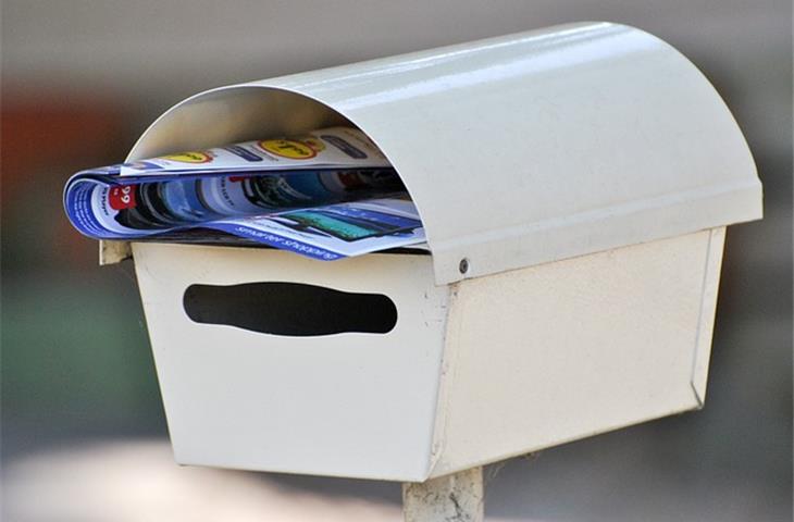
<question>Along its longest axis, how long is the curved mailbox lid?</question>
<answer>about 0.38 metres</answer>
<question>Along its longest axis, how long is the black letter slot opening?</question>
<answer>about 0.14 metres</answer>
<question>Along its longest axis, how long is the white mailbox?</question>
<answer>about 0.40 metres</answer>
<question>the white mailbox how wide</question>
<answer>about 0.27 metres</answer>
